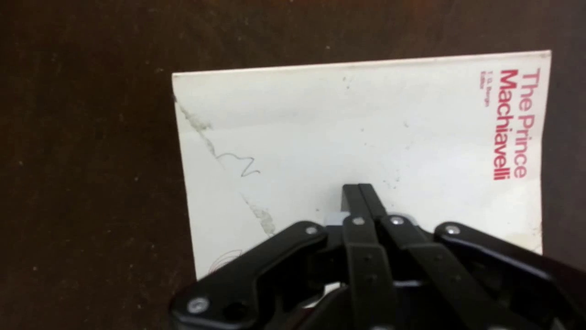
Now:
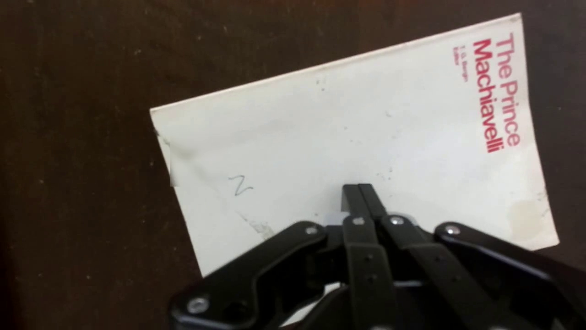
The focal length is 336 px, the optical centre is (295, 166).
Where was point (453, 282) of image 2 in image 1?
on the gripper
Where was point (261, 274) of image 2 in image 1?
on the gripper
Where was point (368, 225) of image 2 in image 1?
on the gripper
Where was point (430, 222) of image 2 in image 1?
hidden
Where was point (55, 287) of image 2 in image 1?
out of view
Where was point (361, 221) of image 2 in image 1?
on the gripper
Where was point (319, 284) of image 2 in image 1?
on the gripper
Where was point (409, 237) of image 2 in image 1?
on the gripper
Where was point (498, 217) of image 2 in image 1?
hidden
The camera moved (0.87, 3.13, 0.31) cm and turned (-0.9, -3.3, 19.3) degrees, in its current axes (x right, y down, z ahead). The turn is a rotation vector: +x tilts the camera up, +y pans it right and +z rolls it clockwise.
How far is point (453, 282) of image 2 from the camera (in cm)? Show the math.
In image 1: it moves with the camera, so can't triangulate
Depth ≈ 8.8 cm
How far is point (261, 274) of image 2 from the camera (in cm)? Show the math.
In image 1: it moves with the camera, so can't triangulate
Depth ≈ 9.6 cm
